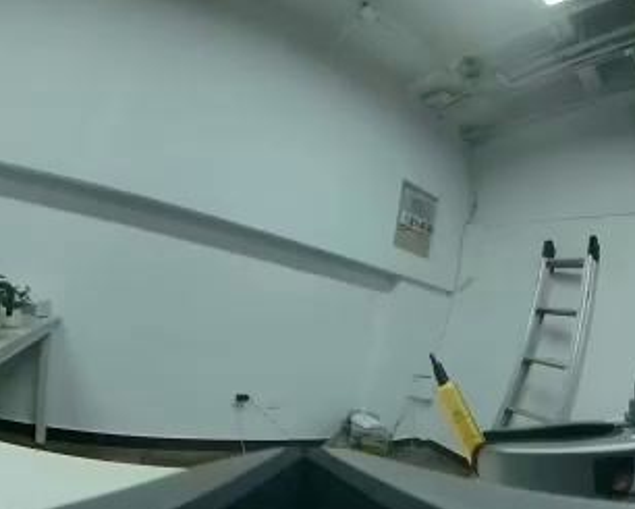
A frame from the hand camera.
Estimate the camera's range to the spot at pixel column 59, row 464. (in feet) Return JSON.
Answer:
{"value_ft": 1.1}
Tell me how far into the scene the spot at pixel column 187, row 19 sits, measured from the camera. (in feet) Return JSON.
Answer:
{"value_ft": 5.2}
I want to know how far the spot at pixel column 181, row 335 is from the camera. (in feet) Return JSON.
Answer:
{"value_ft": 5.4}
How far away from the viewer does the spot at pixel column 416, row 40 sit (feet)? Return JSON.
Answer:
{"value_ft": 6.3}
